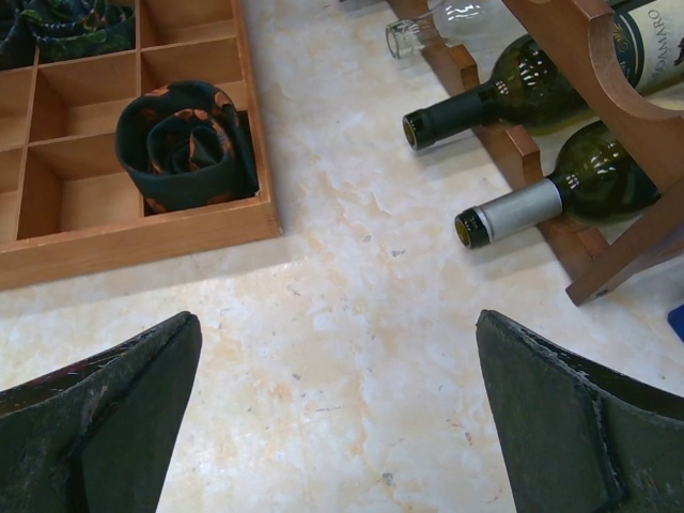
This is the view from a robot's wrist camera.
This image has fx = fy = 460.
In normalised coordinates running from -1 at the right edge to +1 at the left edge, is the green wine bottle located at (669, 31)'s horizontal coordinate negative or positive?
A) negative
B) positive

A) negative

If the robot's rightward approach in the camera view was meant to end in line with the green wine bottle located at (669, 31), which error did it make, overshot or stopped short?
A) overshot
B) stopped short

B) stopped short

